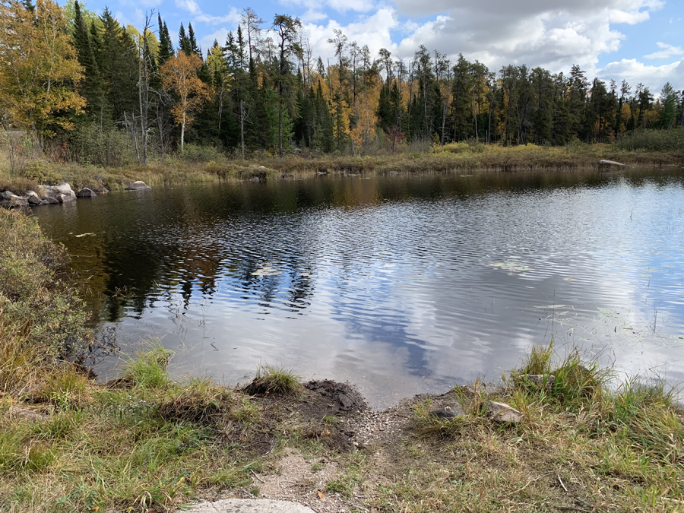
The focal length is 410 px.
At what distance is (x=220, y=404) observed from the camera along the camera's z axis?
4.16 metres

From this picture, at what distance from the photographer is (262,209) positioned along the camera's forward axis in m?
23.2

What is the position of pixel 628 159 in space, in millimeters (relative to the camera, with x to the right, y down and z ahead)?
(34636, -11744, 49469)

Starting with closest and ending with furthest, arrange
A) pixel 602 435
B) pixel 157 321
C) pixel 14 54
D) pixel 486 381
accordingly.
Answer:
1. pixel 602 435
2. pixel 486 381
3. pixel 157 321
4. pixel 14 54

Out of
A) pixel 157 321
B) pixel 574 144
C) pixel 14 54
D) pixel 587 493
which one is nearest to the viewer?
pixel 587 493

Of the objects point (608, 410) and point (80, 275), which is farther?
point (80, 275)

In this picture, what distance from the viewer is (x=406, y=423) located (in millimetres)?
4211

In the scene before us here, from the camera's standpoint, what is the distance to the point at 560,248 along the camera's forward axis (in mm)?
12203

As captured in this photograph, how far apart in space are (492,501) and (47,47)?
4335cm

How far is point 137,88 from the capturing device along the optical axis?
5006 centimetres

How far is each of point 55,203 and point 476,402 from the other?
30.2m

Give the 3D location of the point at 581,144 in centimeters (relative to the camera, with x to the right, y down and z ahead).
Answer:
(3895, -1827, 6656)

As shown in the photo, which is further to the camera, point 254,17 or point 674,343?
point 254,17

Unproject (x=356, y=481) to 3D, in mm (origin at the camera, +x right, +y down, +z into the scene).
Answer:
(111, 1772, 3229)

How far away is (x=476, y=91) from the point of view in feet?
242

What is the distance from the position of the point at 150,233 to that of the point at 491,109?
75346mm

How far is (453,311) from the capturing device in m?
7.88

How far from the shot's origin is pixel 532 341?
21.2ft

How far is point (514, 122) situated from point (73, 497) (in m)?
82.6

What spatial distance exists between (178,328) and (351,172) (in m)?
44.3

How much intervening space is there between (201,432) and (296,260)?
28.4 ft

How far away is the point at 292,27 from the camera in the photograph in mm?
47125

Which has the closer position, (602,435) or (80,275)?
(602,435)
